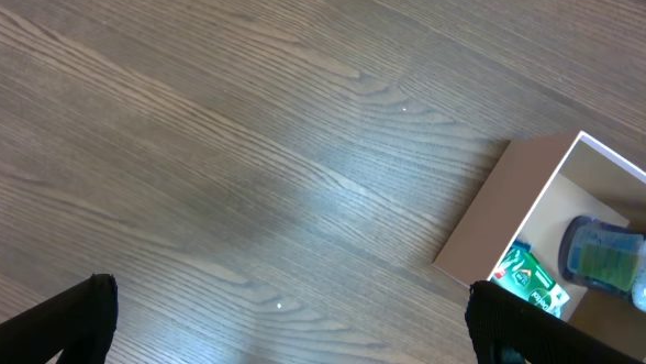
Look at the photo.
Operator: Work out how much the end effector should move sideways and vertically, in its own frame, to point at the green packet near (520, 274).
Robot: right by 26.0 centimeters, down by 21.9 centimeters
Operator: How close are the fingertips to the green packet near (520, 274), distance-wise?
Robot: about 41.9 centimeters
